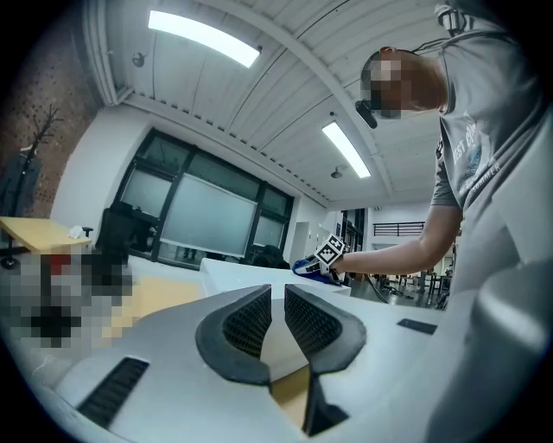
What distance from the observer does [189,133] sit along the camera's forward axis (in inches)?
71.49

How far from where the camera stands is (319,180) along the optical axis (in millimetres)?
3119

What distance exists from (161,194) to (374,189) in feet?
15.021

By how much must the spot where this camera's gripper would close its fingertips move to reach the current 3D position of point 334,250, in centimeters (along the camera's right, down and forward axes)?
(17.4, 4.2, 28.2)

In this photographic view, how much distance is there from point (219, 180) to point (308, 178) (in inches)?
83.38

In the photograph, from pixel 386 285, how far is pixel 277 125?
620.7 centimetres

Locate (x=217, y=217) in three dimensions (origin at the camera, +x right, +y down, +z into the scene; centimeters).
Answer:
(-121.9, -6.2, 248.0)

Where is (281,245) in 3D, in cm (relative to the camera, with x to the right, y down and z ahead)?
(8.4, 63.7, 333.0)

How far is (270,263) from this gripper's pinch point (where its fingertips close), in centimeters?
114.8

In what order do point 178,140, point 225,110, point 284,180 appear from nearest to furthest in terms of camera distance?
point 225,110 < point 178,140 < point 284,180

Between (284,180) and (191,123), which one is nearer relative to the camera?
(191,123)

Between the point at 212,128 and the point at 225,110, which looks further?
the point at 212,128

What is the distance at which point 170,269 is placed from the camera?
1762 mm

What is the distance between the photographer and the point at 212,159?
96.09 inches

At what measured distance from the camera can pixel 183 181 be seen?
6.857ft

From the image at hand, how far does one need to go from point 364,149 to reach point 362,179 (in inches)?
37.83

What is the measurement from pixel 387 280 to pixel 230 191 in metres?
6.473

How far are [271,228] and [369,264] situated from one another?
2.950 meters

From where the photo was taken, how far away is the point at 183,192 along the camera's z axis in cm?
208.9

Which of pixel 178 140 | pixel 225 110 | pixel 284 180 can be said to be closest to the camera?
pixel 225 110

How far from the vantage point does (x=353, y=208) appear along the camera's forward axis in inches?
137.44

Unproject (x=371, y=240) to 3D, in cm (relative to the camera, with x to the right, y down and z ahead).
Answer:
(597.6, 123.6, 721.8)

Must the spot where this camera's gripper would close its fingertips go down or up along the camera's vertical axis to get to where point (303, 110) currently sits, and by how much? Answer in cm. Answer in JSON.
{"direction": "up", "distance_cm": 157.8}

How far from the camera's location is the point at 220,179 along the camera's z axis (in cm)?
261.3

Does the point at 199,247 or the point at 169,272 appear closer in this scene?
the point at 169,272

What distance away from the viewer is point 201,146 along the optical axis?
214.4 centimetres

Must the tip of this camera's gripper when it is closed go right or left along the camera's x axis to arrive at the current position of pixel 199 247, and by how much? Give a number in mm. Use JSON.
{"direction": "left", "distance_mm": 1499}
